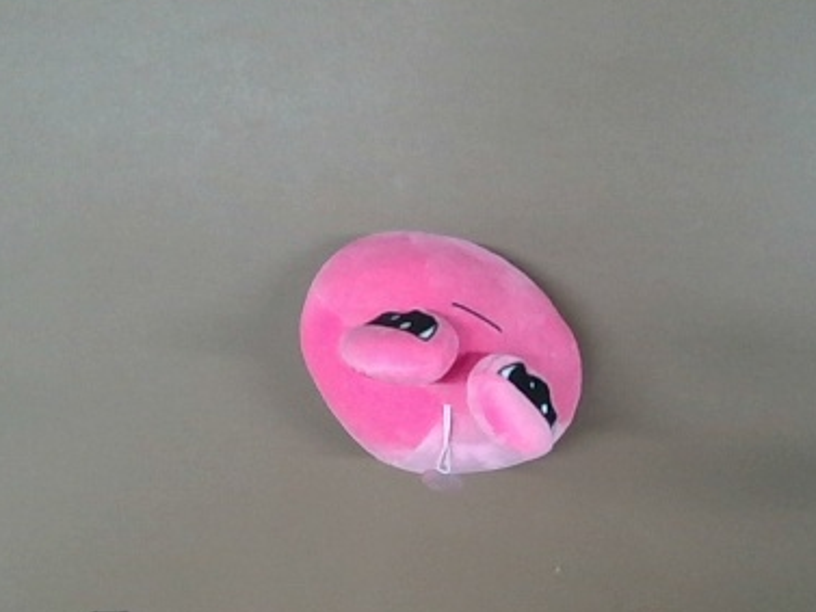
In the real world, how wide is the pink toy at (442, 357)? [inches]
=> Approx. 6.9 in
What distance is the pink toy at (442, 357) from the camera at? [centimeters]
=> Approx. 43.3 cm
